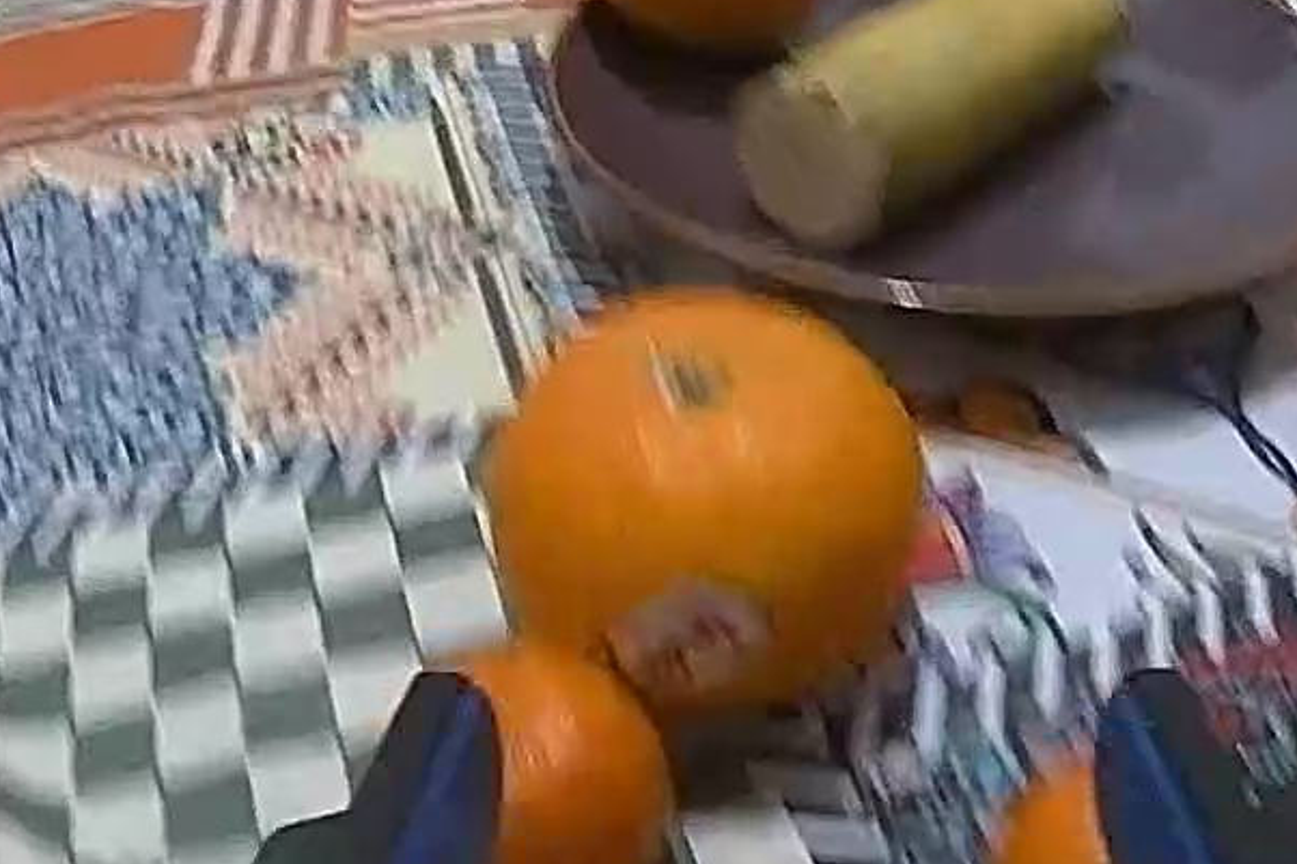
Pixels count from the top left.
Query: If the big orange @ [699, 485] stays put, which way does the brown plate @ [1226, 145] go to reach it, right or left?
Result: left
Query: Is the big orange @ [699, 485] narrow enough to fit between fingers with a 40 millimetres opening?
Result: no
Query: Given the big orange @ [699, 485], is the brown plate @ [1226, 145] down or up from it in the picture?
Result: up
